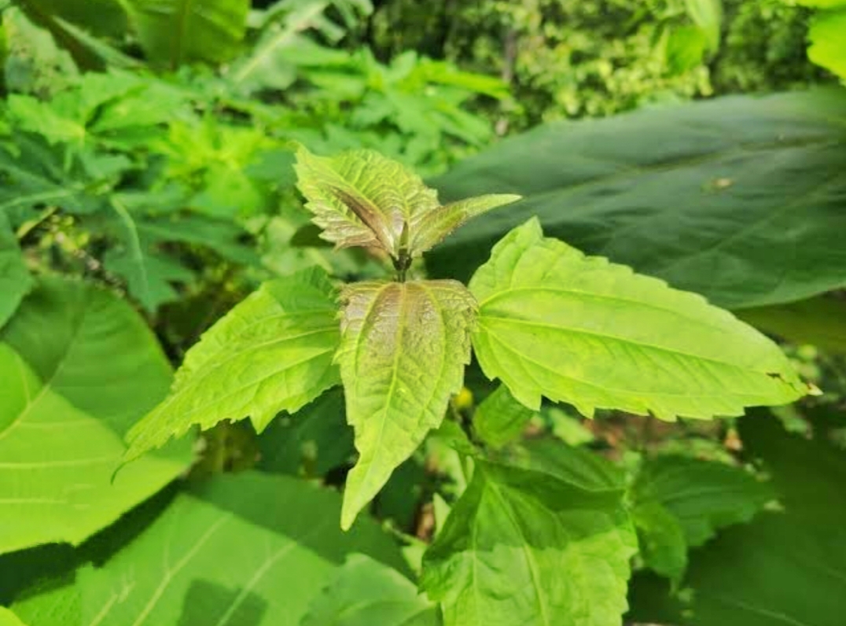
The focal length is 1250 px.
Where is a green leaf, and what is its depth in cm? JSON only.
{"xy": [614, 338], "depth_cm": 28.9}
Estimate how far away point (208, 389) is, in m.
0.29
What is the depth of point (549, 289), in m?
0.30
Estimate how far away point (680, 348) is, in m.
0.29
